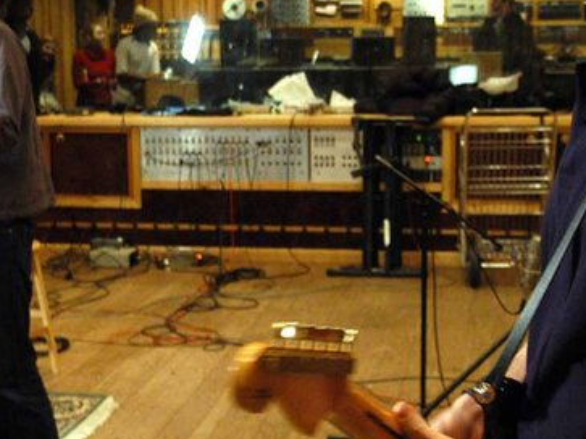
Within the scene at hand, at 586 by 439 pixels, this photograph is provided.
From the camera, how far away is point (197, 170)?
7.93m

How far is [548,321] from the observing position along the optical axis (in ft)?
4.22

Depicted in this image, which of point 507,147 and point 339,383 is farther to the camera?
point 507,147

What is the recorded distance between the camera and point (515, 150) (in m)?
7.28

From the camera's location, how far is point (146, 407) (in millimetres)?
4770

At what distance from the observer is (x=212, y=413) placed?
470cm

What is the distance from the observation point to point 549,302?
51.0 inches

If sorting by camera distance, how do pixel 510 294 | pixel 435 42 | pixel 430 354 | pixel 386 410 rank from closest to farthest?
1. pixel 386 410
2. pixel 430 354
3. pixel 510 294
4. pixel 435 42

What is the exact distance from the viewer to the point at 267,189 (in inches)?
312

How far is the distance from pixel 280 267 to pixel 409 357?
93.3 inches

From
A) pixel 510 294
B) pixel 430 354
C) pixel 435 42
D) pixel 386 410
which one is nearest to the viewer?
pixel 386 410

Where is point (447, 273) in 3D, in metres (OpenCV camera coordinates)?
(1.01, 0.36, 7.49)

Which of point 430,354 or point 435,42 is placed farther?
point 435,42

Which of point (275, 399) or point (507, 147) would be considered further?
point (507, 147)

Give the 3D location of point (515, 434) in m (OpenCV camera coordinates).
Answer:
(0.27, 0.26, 1.39)

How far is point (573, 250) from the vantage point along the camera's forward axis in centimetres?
125

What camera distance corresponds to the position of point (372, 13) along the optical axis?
27.2 feet

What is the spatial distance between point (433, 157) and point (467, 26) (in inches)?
50.5

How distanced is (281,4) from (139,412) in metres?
4.40

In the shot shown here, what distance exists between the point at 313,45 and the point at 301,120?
0.84 m

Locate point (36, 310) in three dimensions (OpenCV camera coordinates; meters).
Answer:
(-1.47, 0.52, 6.29)

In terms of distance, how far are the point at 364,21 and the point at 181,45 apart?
4.55 ft

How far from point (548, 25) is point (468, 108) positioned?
109 cm
